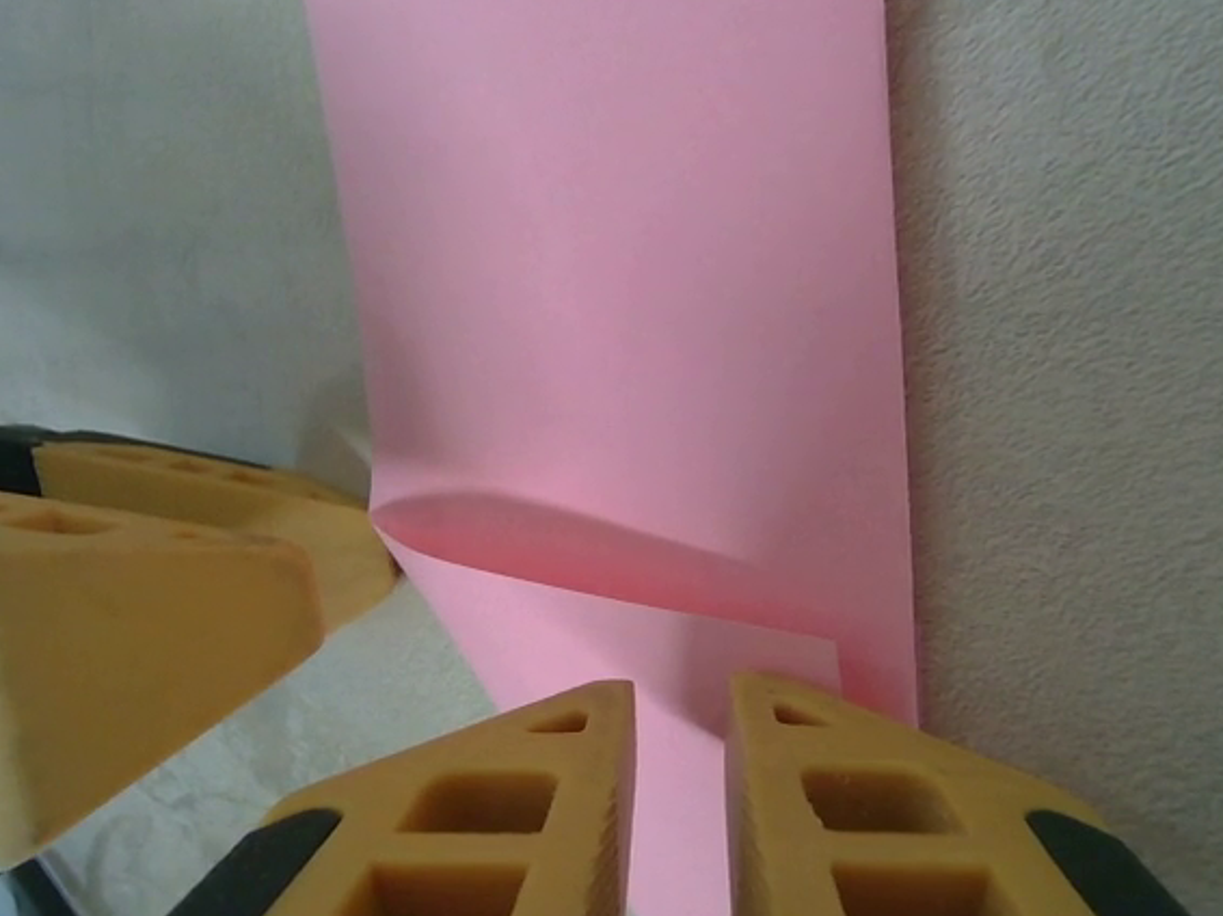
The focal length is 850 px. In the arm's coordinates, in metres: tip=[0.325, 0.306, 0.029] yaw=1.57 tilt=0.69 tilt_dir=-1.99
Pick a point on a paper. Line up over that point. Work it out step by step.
Paper: at (608, 115)
Where the gripper would land: (751, 665)
Offset right in the picture ~ -0.022 m
Offset up in the picture ~ 0.066 m
Picture right, in the arm's axes = (cos(yaw), sin(yaw)) = (cos(1.57), sin(1.57)) = (0.001, 1.000)
Picture up, in the arm's axes = (-sin(yaw), cos(yaw)) = (-1.000, 0.001)
Move = offset right * picture right + offset up * picture up = -0.022 * (0.001, 1.000) + 0.066 * (-1.000, 0.001) = (-0.066, -0.022) m
Goal = tip + move = (0.325, 0.306) + (-0.066, -0.022) = (0.259, 0.284) m
Length of the move = sqrt((-0.066)**2 + (-0.022)**2) = 0.070 m
Lined up before the move (within 0.02 m)? 0.070 >= 0.02, so no
